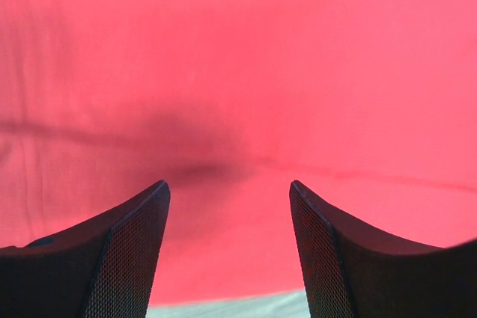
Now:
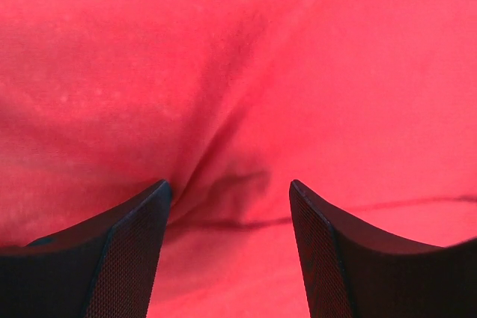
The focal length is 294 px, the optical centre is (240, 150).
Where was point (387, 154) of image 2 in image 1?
hidden
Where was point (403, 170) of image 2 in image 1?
hidden
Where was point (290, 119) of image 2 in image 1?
hidden
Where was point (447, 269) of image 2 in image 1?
on the gripper
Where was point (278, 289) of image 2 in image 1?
out of view
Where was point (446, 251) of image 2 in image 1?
on the gripper
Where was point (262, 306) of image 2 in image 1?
out of view
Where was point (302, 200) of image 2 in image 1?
on the gripper
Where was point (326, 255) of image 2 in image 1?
on the gripper
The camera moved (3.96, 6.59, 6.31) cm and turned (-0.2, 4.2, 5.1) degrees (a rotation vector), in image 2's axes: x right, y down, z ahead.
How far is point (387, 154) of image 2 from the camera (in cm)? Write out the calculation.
In image 1: hidden, so can't triangulate
Estimated depth ≈ 19.6 cm
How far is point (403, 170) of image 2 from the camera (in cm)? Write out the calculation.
In image 1: hidden, so can't triangulate
Estimated depth ≈ 20.4 cm
